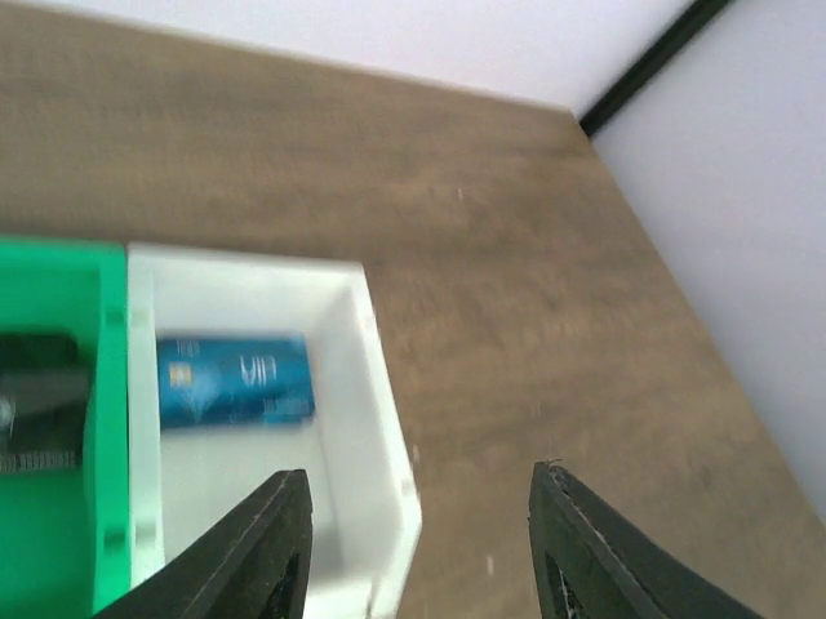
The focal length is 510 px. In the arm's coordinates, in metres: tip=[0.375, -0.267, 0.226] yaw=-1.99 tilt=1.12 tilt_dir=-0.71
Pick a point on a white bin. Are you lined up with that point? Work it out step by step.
White bin: pixel (190, 477)
Spot straight below the gripper: (210, 599)
Gap right in the image ≈ -0.023 m
Gap up in the image ≈ 0.056 m
Image right, in the arm's axes = (cos(yaw), sin(yaw)) = (cos(-1.99), sin(-1.99)) = (-0.407, -0.913)
Image up, in the arm's axes = (-sin(yaw), cos(yaw)) = (0.913, -0.407)
Move = gap right × image right + gap up × image up = -0.023 × (-0.407, -0.913) + 0.056 × (0.913, -0.407) = (0.060, -0.002) m
Target = tip + move = (0.375, -0.267) + (0.060, -0.002) = (0.435, -0.269) m
Distance to move = √(0.060² + (-0.002)²) = 0.060 m
Lined up (within 0.02 m)? 0.060 ≥ 0.02, so no
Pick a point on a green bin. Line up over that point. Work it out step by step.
Green bin: pixel (65, 519)
Spot straight below the gripper: (210, 599)
Gap right in the image ≈ -0.072 m
Gap up in the image ≈ 0.030 m
Image right, in the arm's axes = (cos(yaw), sin(yaw)) = (cos(-1.99), sin(-1.99)) = (-0.407, -0.913)
Image up, in the arm's axes = (-sin(yaw), cos(yaw)) = (0.913, -0.407)
Move = gap right × image right + gap up × image up = -0.072 × (-0.407, -0.913) + 0.030 × (0.913, -0.407) = (0.057, 0.054) m
Target = tip + move = (0.375, -0.267) + (0.057, 0.054) = (0.432, -0.213) m
Distance to move = √(0.057² + 0.054²) = 0.079 m
Lined up before the move (within 0.02 m)? 0.079 ≥ 0.02, so no
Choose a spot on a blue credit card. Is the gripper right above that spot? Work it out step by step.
Blue credit card: pixel (216, 381)
Spot straight below the gripper: (210, 599)
Gap right in the image ≈ -0.022 m
Gap up in the image ≈ 0.106 m
Image right, in the arm's axes = (cos(yaw), sin(yaw)) = (cos(-1.99), sin(-1.99)) = (-0.407, -0.913)
Image up, in the arm's axes = (-sin(yaw), cos(yaw)) = (0.913, -0.407)
Move = gap right × image right + gap up × image up = -0.022 × (-0.407, -0.913) + 0.106 × (0.913, -0.407) = (0.106, -0.023) m
Target = tip + move = (0.375, -0.267) + (0.106, -0.023) = (0.481, -0.290) m
Distance to move = √(0.106² + (-0.023)²) = 0.108 m
Lined up (within 0.02 m)? 0.108 ≥ 0.02, so no
